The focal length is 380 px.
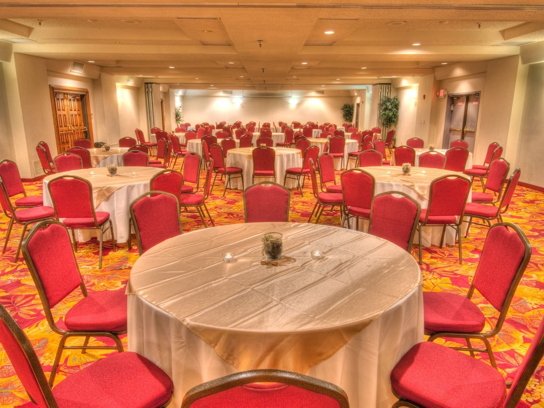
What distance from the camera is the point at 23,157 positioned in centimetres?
883

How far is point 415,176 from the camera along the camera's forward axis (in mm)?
5000

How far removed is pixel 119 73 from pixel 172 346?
13136mm

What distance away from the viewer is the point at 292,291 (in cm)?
184

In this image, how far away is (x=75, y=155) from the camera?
612 centimetres

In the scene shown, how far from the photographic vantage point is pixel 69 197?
399cm

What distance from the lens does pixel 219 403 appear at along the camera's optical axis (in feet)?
3.22

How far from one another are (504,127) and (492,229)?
8448 millimetres

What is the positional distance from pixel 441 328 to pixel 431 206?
2.14 m

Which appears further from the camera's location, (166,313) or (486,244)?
(486,244)

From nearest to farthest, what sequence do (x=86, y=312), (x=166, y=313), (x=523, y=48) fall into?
(x=166, y=313) → (x=86, y=312) → (x=523, y=48)

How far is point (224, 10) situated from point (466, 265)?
14.0 feet

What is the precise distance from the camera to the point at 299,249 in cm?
242

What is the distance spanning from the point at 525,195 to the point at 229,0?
7.04m

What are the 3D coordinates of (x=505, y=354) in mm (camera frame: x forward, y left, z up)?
(2721, -1675, -1078)

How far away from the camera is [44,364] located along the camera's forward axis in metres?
2.61

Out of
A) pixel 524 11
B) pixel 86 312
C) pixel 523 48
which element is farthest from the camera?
pixel 523 48

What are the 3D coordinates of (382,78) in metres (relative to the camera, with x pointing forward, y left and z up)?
(15.98, -4.66, 5.29)

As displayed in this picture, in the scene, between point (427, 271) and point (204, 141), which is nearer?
point (427, 271)

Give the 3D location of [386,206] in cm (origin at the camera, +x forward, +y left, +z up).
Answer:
(310, -94, -2)

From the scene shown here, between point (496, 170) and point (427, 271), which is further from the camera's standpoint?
point (496, 170)

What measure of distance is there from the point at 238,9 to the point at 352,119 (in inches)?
774

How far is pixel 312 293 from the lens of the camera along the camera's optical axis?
1.82 m
